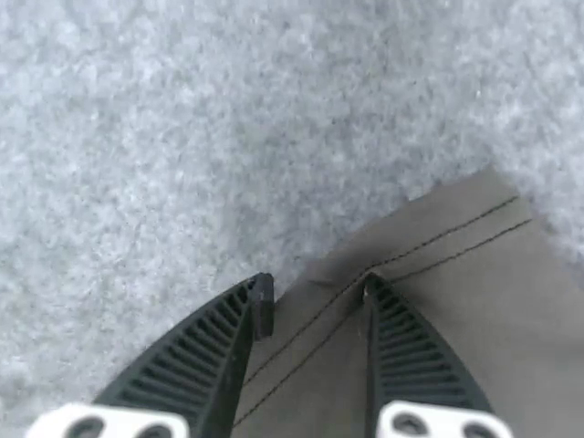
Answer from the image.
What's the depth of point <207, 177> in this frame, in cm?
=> 14.3 cm
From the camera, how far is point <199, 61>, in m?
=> 0.143 m
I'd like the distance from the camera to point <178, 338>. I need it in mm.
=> 99 mm
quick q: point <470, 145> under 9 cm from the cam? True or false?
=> false
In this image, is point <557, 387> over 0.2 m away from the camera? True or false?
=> false
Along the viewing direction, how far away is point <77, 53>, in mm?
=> 143 mm
